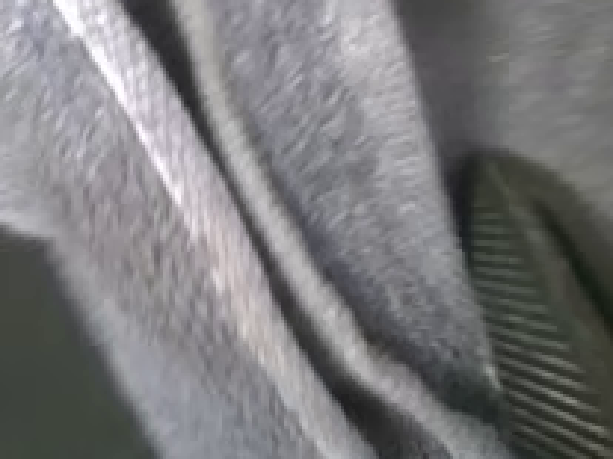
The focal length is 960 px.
Camera distance of the surface at (214, 193)? Give it in centimetres. Number only.
16.3
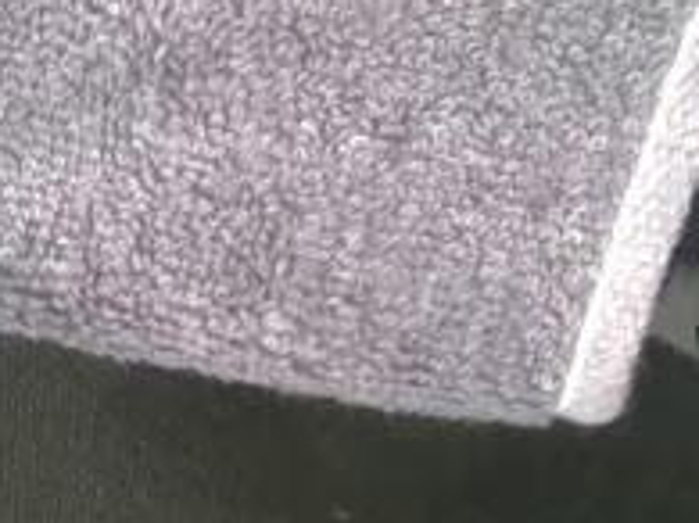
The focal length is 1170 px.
Camera distance of the surface at (245, 456)? Give it in centimetres. Number only.
15.6
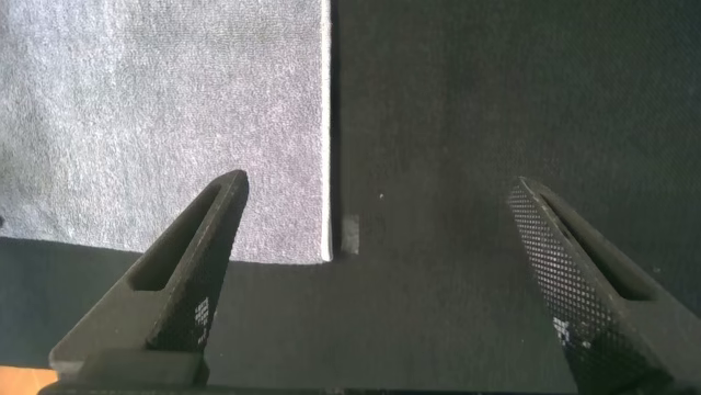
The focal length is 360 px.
Camera distance of the surface at (217, 232)? Give it in centimetres. Number only.
9.9
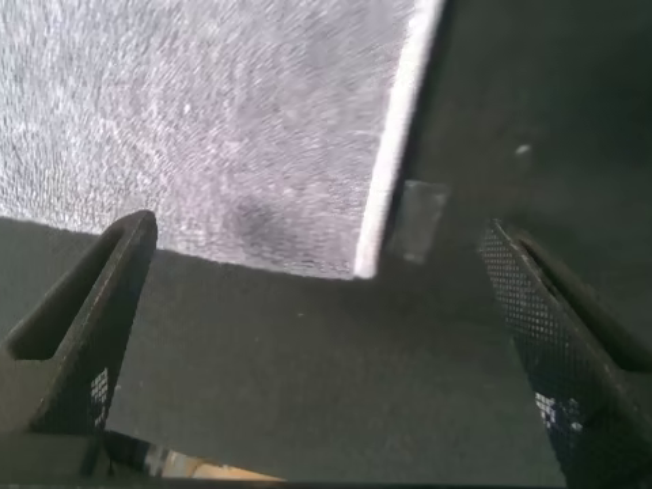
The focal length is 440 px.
Camera distance of the surface at (446, 260)? Give it in centimetres. Number only.
16.3
